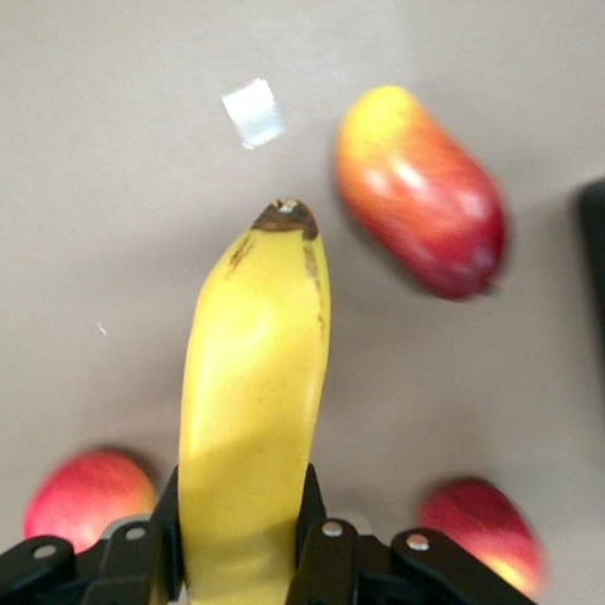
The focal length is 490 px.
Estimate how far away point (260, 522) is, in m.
0.124
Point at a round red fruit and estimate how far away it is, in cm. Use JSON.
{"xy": [91, 498], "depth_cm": 28.8}
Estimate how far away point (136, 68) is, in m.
0.266
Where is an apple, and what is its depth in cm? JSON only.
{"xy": [480, 531], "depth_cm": 29.5}
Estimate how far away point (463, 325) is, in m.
0.309
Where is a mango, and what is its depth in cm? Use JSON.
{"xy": [420, 189], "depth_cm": 23.5}
